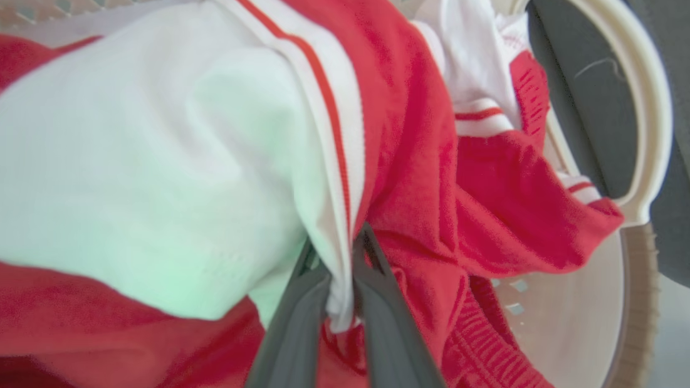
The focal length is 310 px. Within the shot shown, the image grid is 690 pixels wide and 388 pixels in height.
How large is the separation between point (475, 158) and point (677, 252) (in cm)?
31.9

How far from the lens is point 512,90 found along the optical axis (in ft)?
0.427

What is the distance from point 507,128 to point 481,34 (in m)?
0.039

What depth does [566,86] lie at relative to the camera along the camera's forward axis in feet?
1.062

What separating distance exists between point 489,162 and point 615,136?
0.266 metres

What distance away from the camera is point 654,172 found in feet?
0.362

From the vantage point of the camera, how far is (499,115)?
0.129 meters

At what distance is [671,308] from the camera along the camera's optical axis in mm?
408

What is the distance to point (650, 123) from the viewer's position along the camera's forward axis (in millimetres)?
109

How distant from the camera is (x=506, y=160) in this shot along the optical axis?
128mm

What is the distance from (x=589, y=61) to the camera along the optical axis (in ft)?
0.946

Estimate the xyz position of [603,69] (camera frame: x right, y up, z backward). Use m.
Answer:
(0.235, 0.114, -0.280)

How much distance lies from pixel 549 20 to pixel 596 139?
129mm

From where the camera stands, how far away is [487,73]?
12.9 cm

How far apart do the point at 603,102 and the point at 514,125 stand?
0.797 ft

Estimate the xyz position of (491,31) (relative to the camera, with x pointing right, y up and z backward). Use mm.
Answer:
(59, 65, -125)

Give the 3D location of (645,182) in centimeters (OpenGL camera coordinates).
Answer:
(11.2, 0.4, -11.3)
